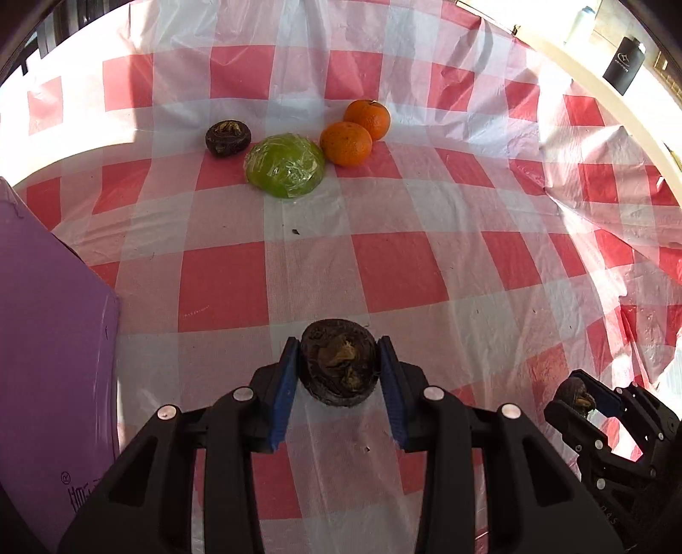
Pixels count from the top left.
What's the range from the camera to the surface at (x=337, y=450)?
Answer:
The surface at (x=337, y=450) sits 11.6 centimeters from the camera.
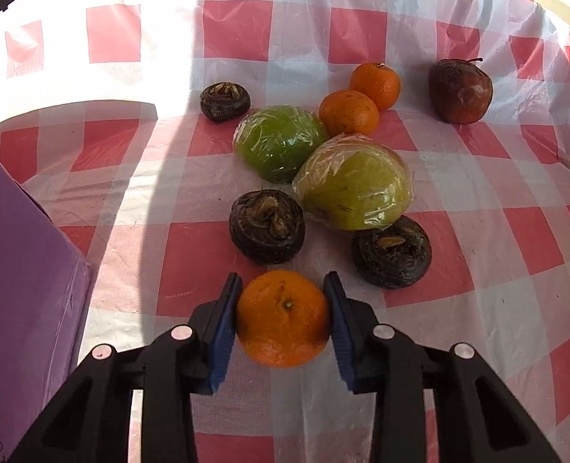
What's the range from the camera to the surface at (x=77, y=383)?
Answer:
The surface at (x=77, y=383) sits 5.1 centimeters from the camera.
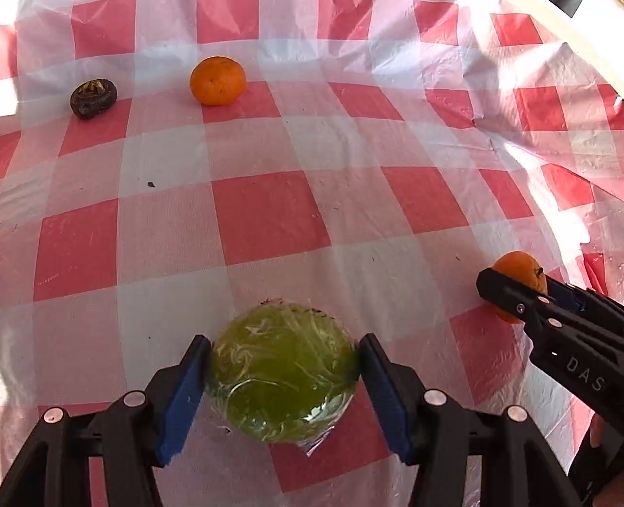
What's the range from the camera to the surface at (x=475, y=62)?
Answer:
The surface at (x=475, y=62) sits 25.0 centimeters from the camera.
